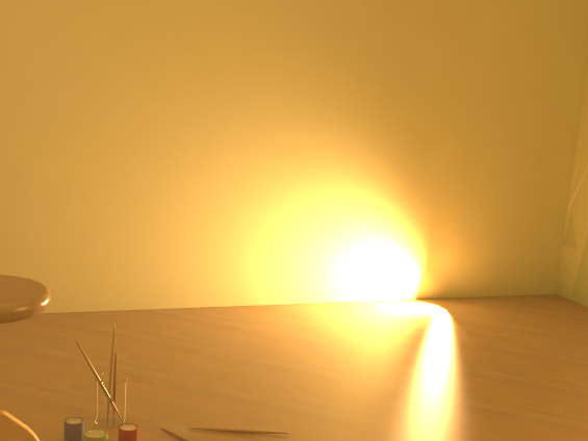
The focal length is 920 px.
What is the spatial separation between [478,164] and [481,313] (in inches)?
30.4

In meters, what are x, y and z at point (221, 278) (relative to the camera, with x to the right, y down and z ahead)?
(-0.35, 0.28, 4.37)

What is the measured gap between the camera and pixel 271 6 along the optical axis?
4.22 meters

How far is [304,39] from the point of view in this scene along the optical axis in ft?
14.2

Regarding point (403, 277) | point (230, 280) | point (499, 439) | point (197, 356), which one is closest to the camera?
point (499, 439)

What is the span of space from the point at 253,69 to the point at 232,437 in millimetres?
1947

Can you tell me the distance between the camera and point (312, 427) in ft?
9.80

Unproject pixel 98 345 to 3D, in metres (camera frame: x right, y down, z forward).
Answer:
(-0.79, 0.50, 3.66)

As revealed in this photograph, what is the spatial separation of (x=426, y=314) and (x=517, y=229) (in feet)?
2.70

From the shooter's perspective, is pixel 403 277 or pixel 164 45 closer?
pixel 164 45

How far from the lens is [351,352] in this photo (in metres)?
3.83

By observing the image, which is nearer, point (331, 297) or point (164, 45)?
point (164, 45)

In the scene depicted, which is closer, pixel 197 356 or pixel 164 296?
pixel 197 356

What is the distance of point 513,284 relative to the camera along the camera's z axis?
504 centimetres

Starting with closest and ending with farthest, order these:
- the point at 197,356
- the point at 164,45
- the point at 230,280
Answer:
the point at 197,356
the point at 164,45
the point at 230,280

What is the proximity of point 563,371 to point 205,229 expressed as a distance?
66.7 inches

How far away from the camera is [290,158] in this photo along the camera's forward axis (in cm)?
440

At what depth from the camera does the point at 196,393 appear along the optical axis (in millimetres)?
3215

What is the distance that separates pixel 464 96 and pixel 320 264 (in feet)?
3.65

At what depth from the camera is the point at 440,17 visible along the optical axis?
15.0ft

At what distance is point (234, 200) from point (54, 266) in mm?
883

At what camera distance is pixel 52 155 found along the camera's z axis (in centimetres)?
396

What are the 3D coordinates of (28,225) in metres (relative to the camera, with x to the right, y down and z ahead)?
(-1.15, 0.02, 3.97)
